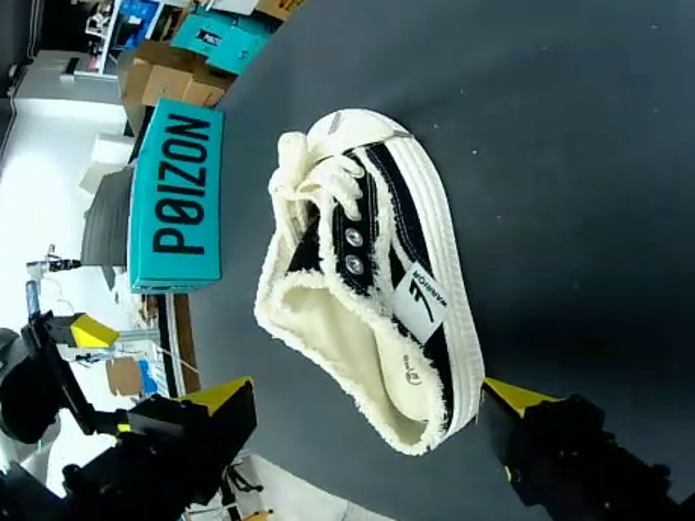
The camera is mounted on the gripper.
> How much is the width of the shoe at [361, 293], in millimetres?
133
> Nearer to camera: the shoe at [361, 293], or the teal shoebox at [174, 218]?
shoe
